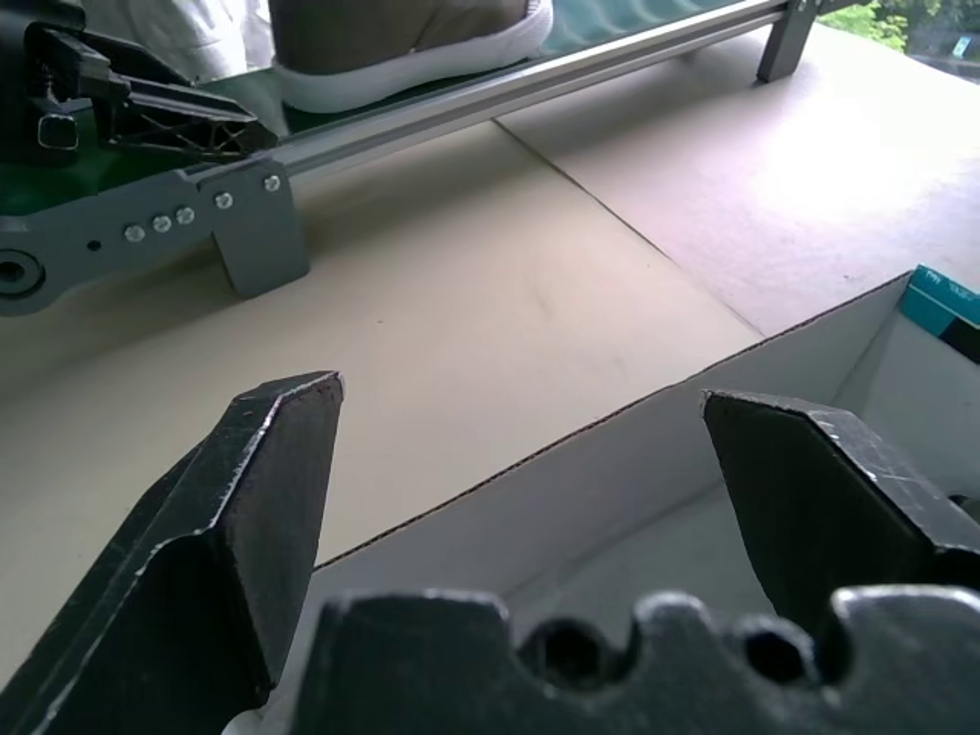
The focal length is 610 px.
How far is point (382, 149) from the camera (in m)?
0.30
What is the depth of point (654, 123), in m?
0.44
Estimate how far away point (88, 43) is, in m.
0.22
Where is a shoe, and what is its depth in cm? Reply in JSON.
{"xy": [348, 54], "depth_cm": 29.9}
